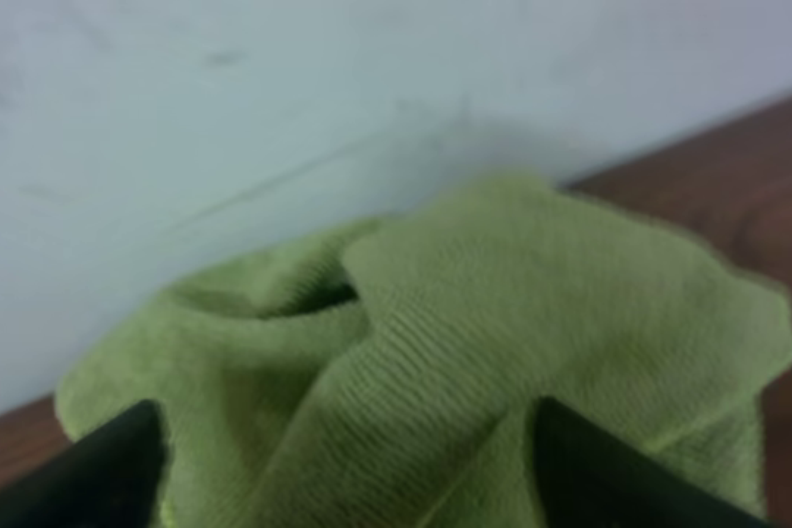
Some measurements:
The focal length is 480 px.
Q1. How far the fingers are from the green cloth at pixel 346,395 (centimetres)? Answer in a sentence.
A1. Measured from the fingertips, the green cloth at pixel 346,395 is 1.0 cm away.

